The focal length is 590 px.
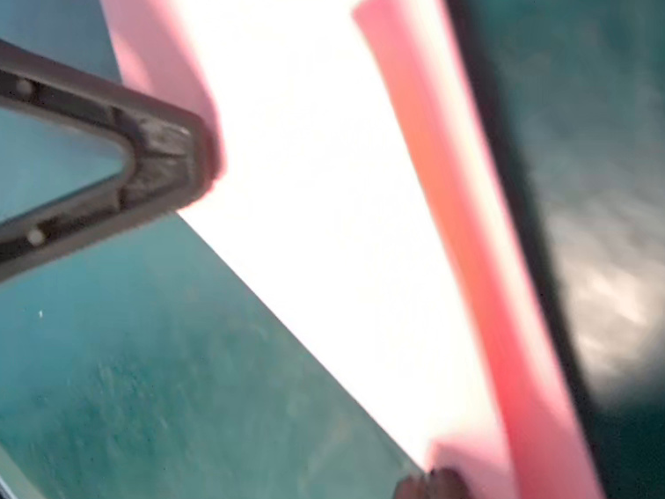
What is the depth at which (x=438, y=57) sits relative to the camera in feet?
0.254

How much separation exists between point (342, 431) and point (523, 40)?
0.077 m

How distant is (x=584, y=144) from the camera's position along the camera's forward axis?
0.219ft

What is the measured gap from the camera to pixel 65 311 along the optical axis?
218 mm

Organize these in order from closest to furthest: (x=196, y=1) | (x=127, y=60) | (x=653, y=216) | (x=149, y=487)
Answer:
1. (x=653, y=216)
2. (x=196, y=1)
3. (x=127, y=60)
4. (x=149, y=487)

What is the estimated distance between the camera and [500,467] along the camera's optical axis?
0.090 m

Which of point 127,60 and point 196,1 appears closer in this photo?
point 196,1

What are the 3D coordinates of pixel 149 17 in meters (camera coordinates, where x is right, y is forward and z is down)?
(-0.039, 0.131, -0.048)

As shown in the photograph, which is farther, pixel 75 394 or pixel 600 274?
pixel 75 394

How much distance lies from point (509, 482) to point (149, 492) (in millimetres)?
142

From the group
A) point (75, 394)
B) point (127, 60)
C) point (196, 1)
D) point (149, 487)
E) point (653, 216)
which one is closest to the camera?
point (653, 216)

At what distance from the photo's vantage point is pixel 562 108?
6.7 cm

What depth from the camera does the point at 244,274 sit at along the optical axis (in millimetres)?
129

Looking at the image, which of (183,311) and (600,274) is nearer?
(600,274)

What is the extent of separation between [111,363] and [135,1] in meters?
0.108

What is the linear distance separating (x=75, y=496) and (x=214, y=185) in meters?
0.181

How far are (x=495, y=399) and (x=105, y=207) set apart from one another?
0.261ft

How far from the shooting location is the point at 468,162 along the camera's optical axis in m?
0.079

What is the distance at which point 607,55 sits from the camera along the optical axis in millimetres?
62

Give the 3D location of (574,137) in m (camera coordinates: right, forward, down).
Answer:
(0.029, 0.067, -0.013)

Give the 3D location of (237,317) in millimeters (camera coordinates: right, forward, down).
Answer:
(-20, 136, 13)

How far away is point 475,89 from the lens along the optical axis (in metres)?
0.076
